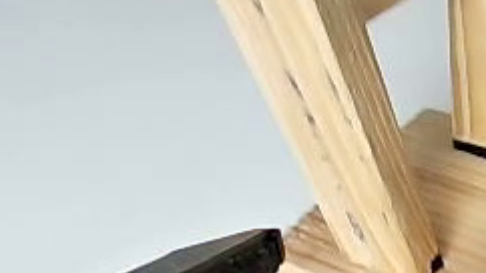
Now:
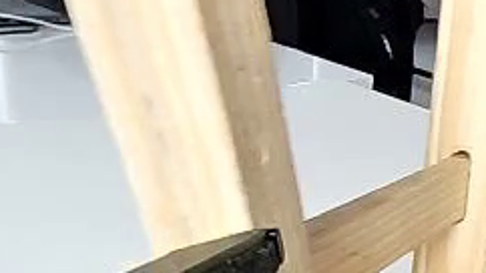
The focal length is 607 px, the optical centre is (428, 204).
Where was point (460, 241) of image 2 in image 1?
out of view
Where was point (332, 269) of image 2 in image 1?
out of view
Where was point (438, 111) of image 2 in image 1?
out of view
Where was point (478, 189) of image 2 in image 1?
out of view
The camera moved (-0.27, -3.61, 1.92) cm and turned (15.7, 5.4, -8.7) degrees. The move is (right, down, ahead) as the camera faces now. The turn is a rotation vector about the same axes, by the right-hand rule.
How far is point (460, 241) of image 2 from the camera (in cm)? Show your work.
In image 1: out of view, so can't triangulate
Depth by eye ~ 25.1 cm
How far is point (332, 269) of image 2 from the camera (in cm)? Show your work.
In image 1: out of view, so can't triangulate
Depth by eye ~ 17.5 cm
